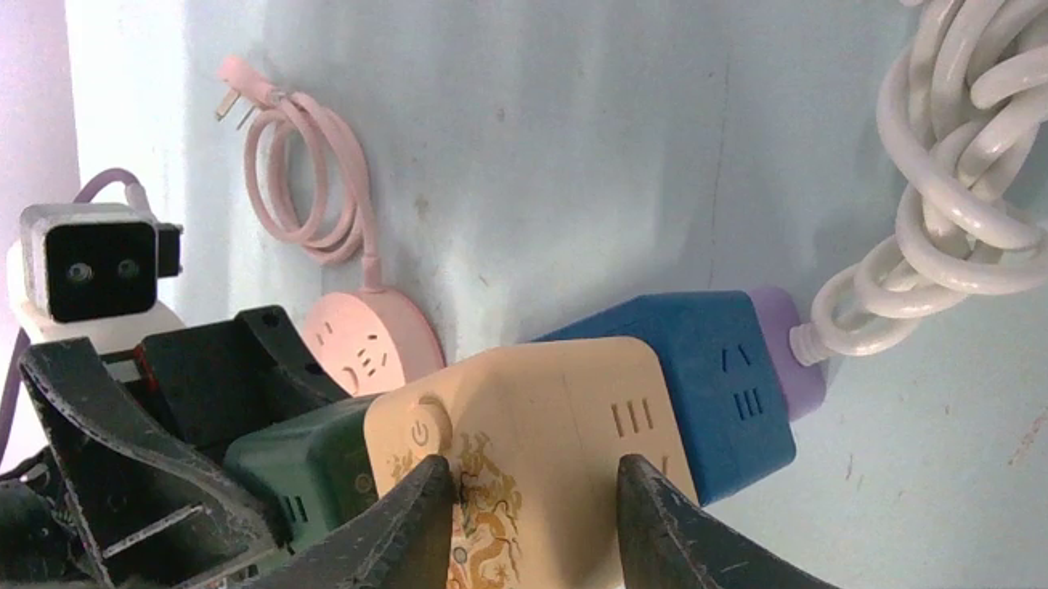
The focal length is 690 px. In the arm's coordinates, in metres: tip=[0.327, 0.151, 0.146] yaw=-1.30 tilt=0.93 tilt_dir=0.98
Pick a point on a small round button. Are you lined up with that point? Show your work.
Small round button: at (429, 426)
Going straight down, the gripper lands at: (533, 469)
Gap right in the picture ≈ -0.019 m
Gap up in the picture ≈ 0.009 m
Picture right, in the arm's axes = (cos(yaw), sin(yaw)) = (cos(-1.30), sin(-1.30)) = (0.267, -0.964)
Picture up, in the arm's axes = (-sin(yaw), cos(yaw)) = (0.964, 0.267)
Move = gap right · picture right + gap up · picture up = -0.019 · (0.267, -0.964) + 0.009 · (0.964, 0.267) = (0.004, 0.021) m
Target = tip + move = (0.327, 0.151) + (0.004, 0.021) = (0.331, 0.172) m
Distance to move = √(0.004² + 0.021²) = 0.021 m
Lined up (within 0.02 m)? 0.021 ≥ 0.02, so no
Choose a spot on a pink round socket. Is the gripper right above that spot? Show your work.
Pink round socket: at (368, 336)
Going straight down, the gripper lands at: (533, 469)
Gap right in the picture ≈ -0.214 m
Gap up in the picture ≈ -0.005 m (as if seen from straight overhead; perspective puts the point's pixel above the landing spot)
Picture right, in the arm's axes = (cos(yaw), sin(yaw)) = (cos(-1.30), sin(-1.30)) = (0.267, -0.964)
Picture up, in the arm's axes = (-sin(yaw), cos(yaw)) = (0.964, 0.267)
Move = gap right · picture right + gap up · picture up = -0.214 · (0.267, -0.964) + (-0.005) · (0.964, 0.267) = (-0.062, 0.205) m
Target = tip + move = (0.327, 0.151) + (-0.062, 0.205) = (0.265, 0.356) m
Distance to move = √((-0.062)² + 0.205²) = 0.214 m
Lined up (within 0.02 m)? 0.214 ≥ 0.02, so no
